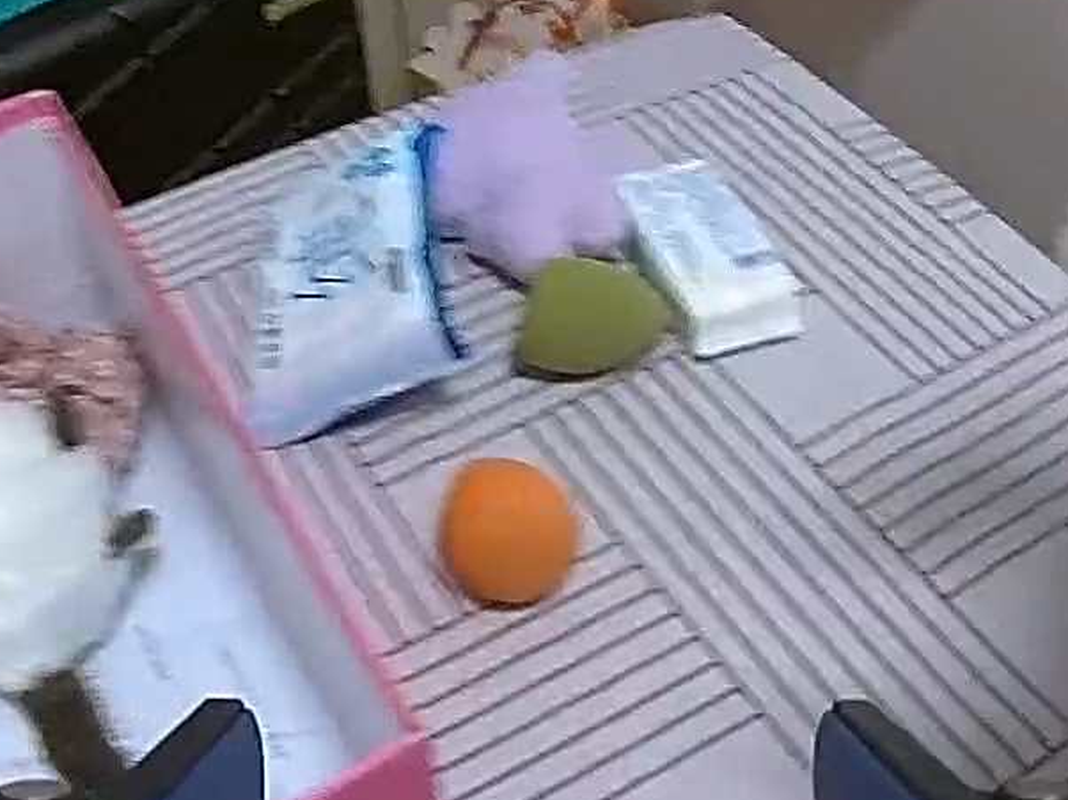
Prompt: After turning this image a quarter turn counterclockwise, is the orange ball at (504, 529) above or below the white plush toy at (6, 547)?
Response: above

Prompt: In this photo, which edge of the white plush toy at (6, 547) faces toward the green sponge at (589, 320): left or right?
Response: right

